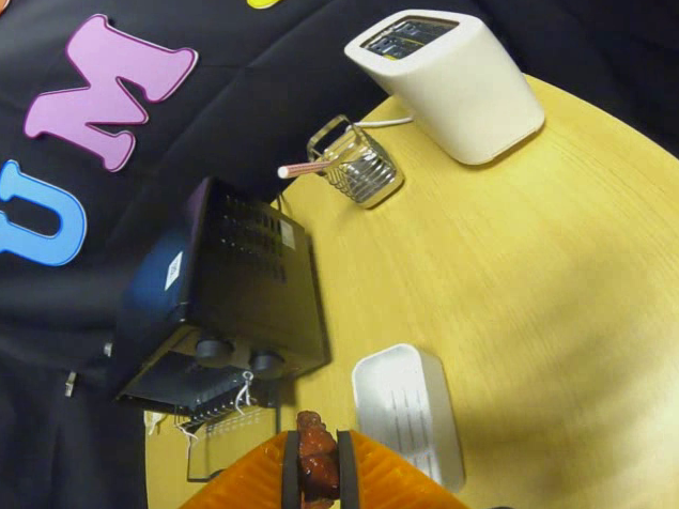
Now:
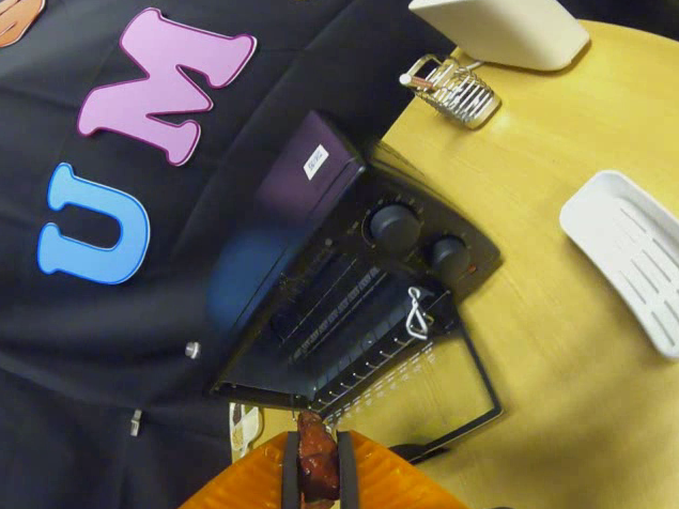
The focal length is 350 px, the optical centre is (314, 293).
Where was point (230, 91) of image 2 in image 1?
[166, 106]
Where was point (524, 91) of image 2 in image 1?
[432, 176]
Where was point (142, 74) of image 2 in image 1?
[84, 83]
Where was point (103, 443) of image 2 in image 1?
[40, 401]
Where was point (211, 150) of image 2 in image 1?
[144, 160]
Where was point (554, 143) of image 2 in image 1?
[420, 259]
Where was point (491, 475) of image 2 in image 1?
out of view
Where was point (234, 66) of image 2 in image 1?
[172, 81]
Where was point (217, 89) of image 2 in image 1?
[153, 103]
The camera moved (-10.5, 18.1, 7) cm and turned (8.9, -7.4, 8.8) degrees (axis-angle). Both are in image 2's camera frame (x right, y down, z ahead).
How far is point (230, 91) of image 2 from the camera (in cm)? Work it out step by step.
Same point in image 1: (166, 106)
Lens distortion: too large to triangulate
Depth ~ 59.9 cm
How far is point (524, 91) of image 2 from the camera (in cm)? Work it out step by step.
Same point in image 1: (432, 176)
Lens distortion: too large to triangulate
Depth ~ 32.5 cm
